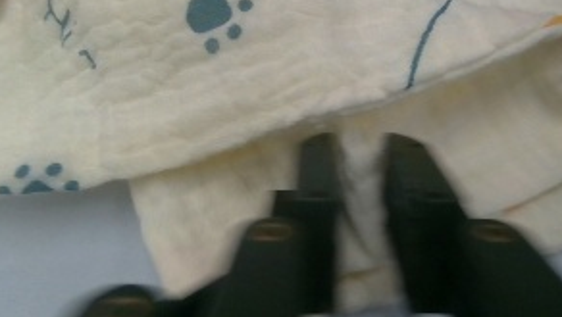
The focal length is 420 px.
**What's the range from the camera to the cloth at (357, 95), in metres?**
0.102 m

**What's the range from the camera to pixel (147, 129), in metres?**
0.112 m

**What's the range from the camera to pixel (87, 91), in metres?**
0.119 m

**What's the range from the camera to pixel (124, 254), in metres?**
0.106 m

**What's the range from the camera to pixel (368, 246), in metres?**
0.101 m

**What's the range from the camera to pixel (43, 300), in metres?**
0.116 m

